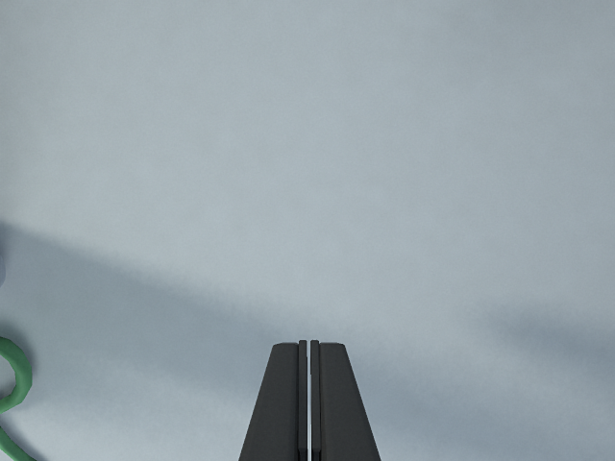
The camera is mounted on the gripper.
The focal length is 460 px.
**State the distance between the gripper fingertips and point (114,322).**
I'd put it at 9.6 centimeters.

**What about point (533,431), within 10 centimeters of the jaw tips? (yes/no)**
No.

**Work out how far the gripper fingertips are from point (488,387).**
Close to 12.2 centimeters.

